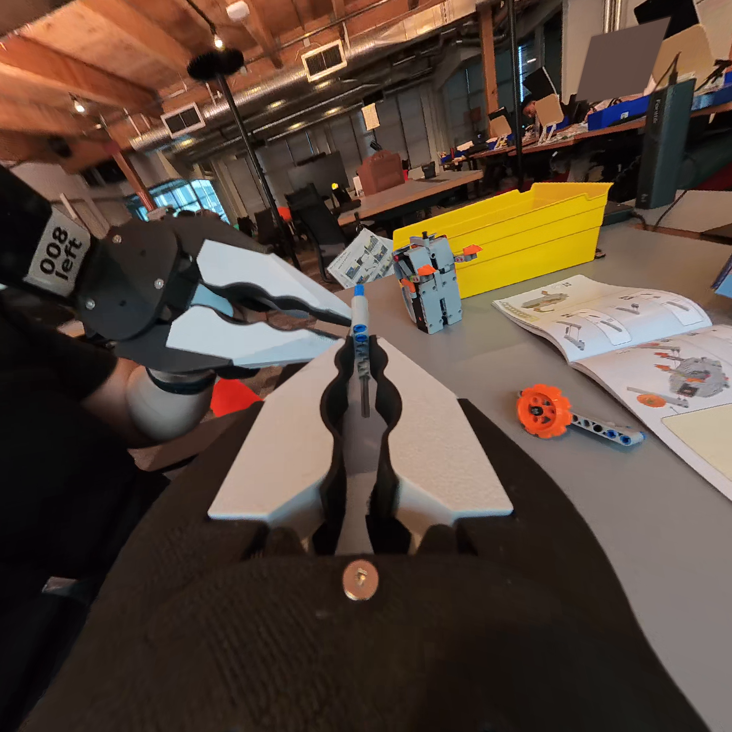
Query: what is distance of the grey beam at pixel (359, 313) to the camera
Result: 0.136 metres.
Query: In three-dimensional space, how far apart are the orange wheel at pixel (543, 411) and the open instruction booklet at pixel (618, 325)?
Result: 0.146 metres.
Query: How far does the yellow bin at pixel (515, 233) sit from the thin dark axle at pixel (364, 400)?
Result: 0.394 metres.
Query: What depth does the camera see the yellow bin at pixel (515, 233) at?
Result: 0.433 metres.
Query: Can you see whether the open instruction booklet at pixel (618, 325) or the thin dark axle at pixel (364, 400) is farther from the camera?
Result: The open instruction booklet.
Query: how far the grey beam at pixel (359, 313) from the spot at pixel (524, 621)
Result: 0.112 metres.
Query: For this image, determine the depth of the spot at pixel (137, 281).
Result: 0.172 metres.
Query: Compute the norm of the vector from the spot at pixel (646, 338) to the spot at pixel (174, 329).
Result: 0.381 metres.
